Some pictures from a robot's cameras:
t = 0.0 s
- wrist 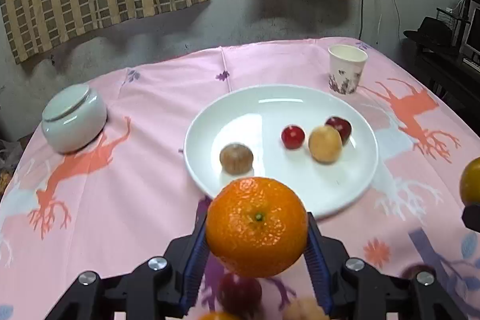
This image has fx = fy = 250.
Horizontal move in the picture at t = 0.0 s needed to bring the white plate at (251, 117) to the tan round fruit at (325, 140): right.
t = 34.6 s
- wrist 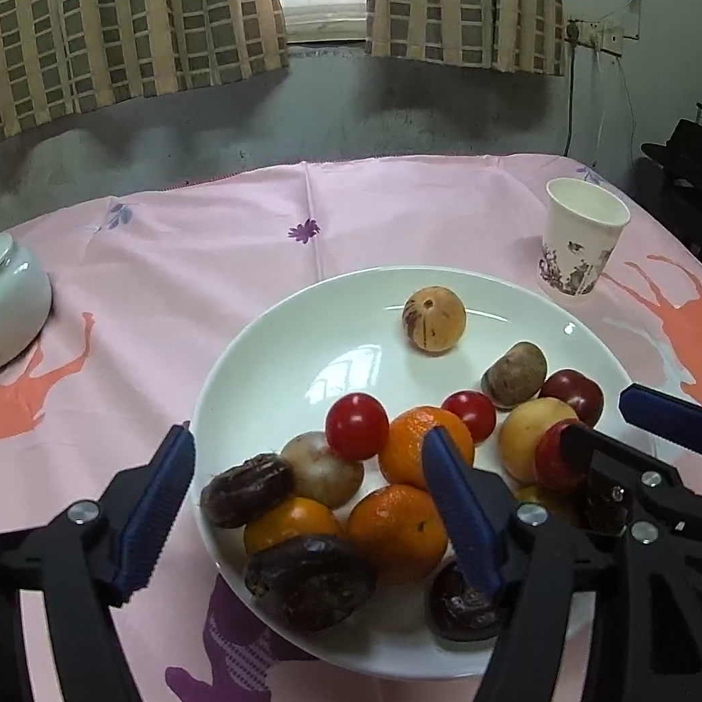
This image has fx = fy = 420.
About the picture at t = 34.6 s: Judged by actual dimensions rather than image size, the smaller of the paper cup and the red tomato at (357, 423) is the red tomato.
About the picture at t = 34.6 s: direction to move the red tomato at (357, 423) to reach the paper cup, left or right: right
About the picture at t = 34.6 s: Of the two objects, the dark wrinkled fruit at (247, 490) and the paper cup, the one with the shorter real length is the dark wrinkled fruit.
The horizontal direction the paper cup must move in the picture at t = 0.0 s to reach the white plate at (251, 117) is left.
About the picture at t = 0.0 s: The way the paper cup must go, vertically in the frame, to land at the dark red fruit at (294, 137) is down.
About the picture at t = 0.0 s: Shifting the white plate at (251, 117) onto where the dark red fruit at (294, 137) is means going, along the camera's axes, 5.6 centimeters to the right, 3.6 centimeters down and 6.3 centimeters back.
